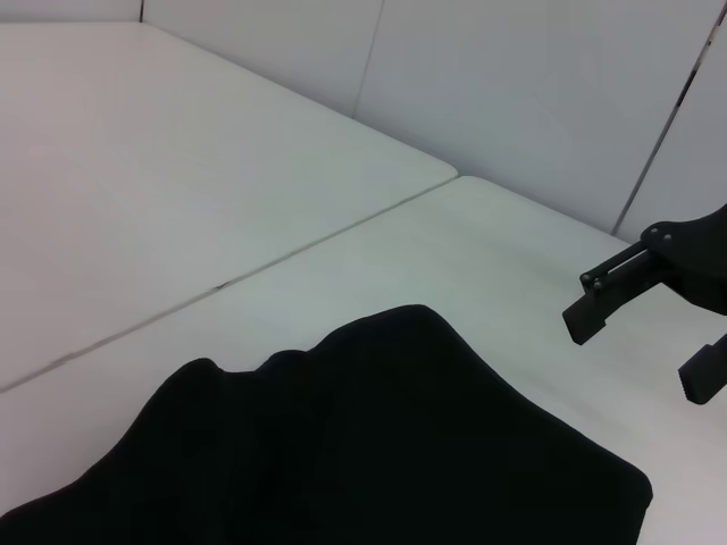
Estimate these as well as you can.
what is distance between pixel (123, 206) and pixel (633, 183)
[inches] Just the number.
23.0
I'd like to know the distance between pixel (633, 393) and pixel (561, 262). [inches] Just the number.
8.5
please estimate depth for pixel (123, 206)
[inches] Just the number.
23.2
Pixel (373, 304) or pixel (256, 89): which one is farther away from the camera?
pixel (256, 89)
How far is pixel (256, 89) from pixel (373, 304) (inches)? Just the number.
20.5
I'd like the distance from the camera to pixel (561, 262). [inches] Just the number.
29.2
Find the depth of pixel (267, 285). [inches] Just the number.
21.4
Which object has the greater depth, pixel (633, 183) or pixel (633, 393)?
pixel (633, 183)
